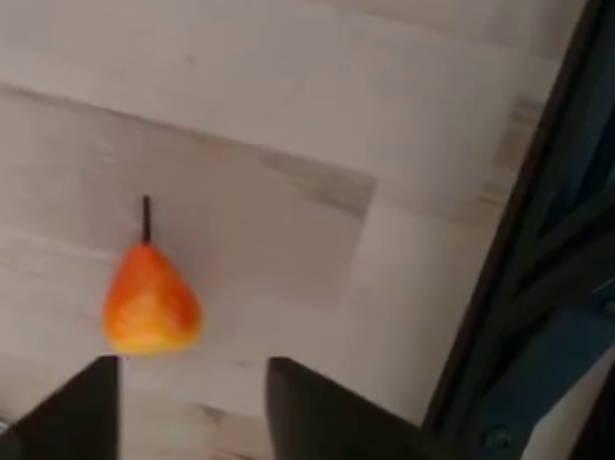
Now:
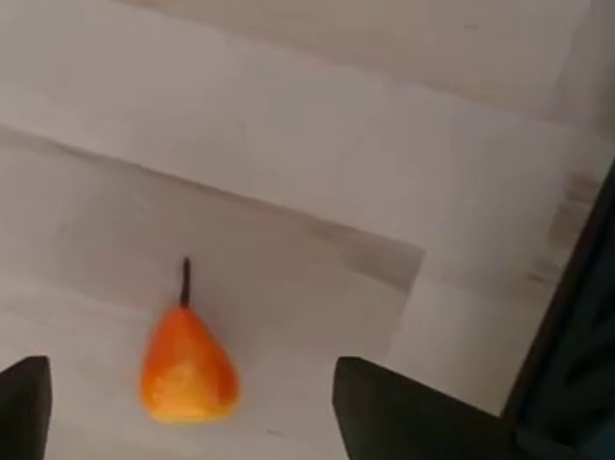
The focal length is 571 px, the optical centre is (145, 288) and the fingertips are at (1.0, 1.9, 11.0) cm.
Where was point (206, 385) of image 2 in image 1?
[168, 315]
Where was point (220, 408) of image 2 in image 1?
[184, 339]
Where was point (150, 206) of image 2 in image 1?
[111, 147]
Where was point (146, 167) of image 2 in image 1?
[107, 109]
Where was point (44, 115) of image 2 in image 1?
[2, 60]
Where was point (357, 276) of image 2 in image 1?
[314, 206]
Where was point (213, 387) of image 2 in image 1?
[175, 317]
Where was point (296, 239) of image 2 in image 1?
[255, 173]
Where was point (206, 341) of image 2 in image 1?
[168, 276]
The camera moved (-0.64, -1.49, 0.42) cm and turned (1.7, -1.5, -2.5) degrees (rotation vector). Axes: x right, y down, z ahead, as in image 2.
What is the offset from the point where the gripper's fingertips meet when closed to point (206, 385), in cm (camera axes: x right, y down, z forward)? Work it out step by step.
Match in image 1: (168, 315)
Lens distortion: small
With the camera's turn undone = (168, 315) rotated by (-1.7, 1.5, 2.5) degrees = (181, 333)
Shift in y = 333 - 385 = -52 px
Pixels from centre = 333 - 288 = 45 px
Depth = (focal length * move down - pixels from centre * move ahead) / shift = (571 * (-1.49) - 45 * 0.42) / (-52) = (-850.79 - 18.9) / (-52) = -869.69 / (-52) = 16.7 cm
Right of the camera = (x - centre x) * depth / focal length = (206 - 145) * 16.7 / 571 = 1.8 cm
Down from the camera = (y - centre y) * depth / focal length = (385 - 288) * 16.7 / 571 = 2.8 cm
From the fingertips = (right, down, depth) - fingertips = (1.8, 2.8, 16.7) - (1.0, 1.9, 11.0) = (0.8, 0.9, 5.7) cm
Between the fingers? no
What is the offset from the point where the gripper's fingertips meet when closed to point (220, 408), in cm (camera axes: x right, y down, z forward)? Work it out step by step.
Match in image 1: (184, 339)
Lens distortion: small
With the camera's turn undone = (184, 339) rotated by (-1.7, 1.5, 2.5) degrees = (197, 358)
Shift in y = 358 - 408 = -50 px
Pixels from centre = 358 - 288 = 70 px
Depth = (focal length * move down - pixels from centre * move ahead) / shift = (571 * (-1.49) - 70 * 0.42) / (-50) = (-850.79 - 29.4) / (-50) = -880.19 / (-50) = 17.6 cm
Right of the camera = (x - centre x) * depth / focal length = (220 - 145) * 17.6 / 571 = 2.3 cm
Down from the camera = (y - centre y) * depth / focal length = (408 - 288) * 17.6 / 571 = 3.7 cm
From the fingertips = (right, down, depth) - fingertips = (2.3, 3.7, 17.6) - (1.0, 1.9, 11.0) = (1.3, 1.8, 6.6) cm
Between the fingers? no
